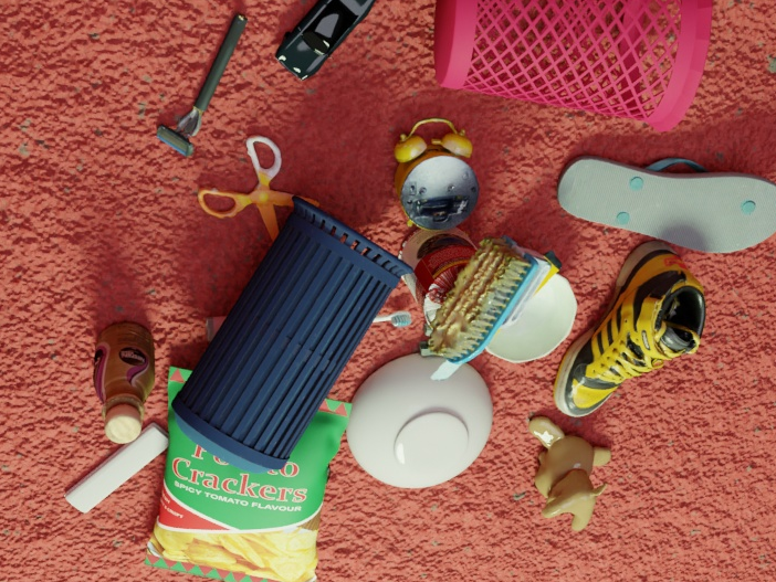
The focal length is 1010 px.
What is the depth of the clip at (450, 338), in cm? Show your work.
Edge pixels: (422, 342), (485, 342)
Actual size across the view ≈ 7.2 cm
Apparent size = 485 − 422 = 63 px
Depth = focal length × actual size / apparent size = 1010 × 7.2 / 63 = 115.4 cm
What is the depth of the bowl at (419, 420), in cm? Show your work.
Edge pixels: (348, 420), (492, 420)
Actual size across the view ≈ 16.7 cm
Apparent size = 492 − 348 = 144 px
Depth = focal length × actual size / apparent size = 1010 × 16.7 / 144 = 117.1 cm
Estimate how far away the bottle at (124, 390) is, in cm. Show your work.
Edge pixels: (124, 321), (124, 444)
Actual size across the view ≈ 12.0 cm
Apparent size = 444 − 321 = 123 px
Depth = focal length × actual size / apparent size = 1010 × 12.0 / 123 = 98.5 cm
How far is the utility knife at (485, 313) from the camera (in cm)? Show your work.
Edge pixels: (551, 252), (434, 380)
Actual size across the view ≈ 18.7 cm
Apparent size = √((551 − 434)² + (380 − 252)²) = 173 px
Depth = focal length × actual size / apparent size = 1010 × 18.7 / 173 = 109.2 cm
